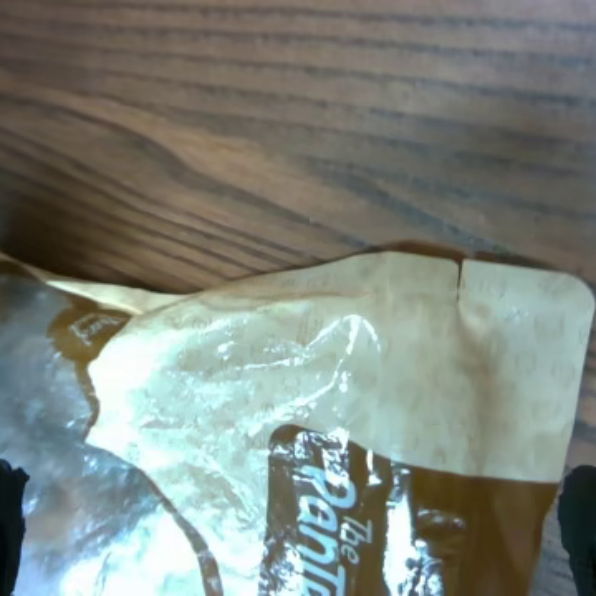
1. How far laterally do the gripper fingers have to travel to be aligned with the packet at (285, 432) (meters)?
The left/right displacement of the packet relative to the tool tip is 0.005 metres left.
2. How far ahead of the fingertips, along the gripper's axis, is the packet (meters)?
Measured along the approach axis, the fingertips are short of the packet by 0.033 metres.
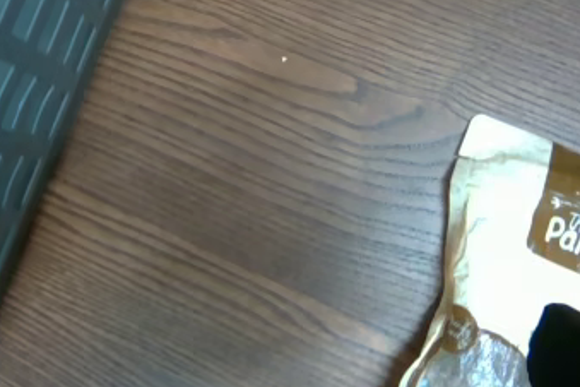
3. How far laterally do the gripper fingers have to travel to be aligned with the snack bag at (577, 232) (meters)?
The left/right displacement of the snack bag relative to the tool tip is 0.164 metres right.
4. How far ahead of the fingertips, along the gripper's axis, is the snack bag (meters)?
Measured along the approach axis, the fingertips are short of the snack bag by 0.155 metres.
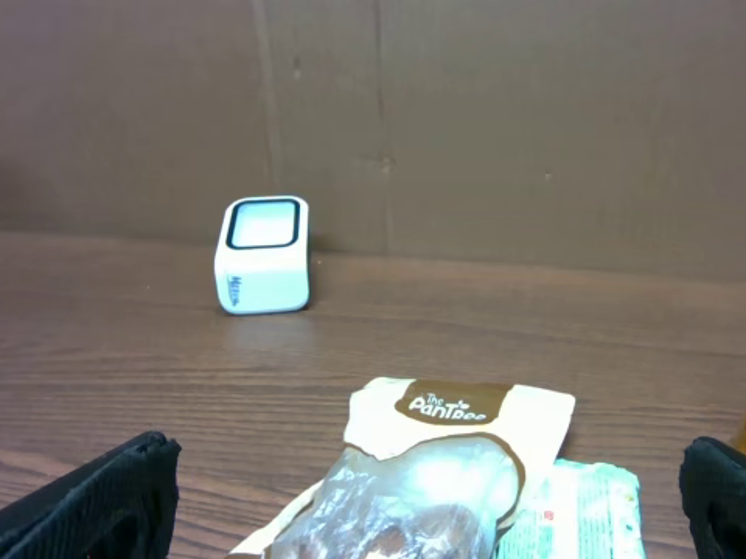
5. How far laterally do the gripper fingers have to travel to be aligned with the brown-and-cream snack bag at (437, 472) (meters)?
The left/right displacement of the brown-and-cream snack bag relative to the tool tip is 0.003 metres left.
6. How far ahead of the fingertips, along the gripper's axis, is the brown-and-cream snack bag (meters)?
Measured along the approach axis, the fingertips are short of the brown-and-cream snack bag by 0.132 metres.
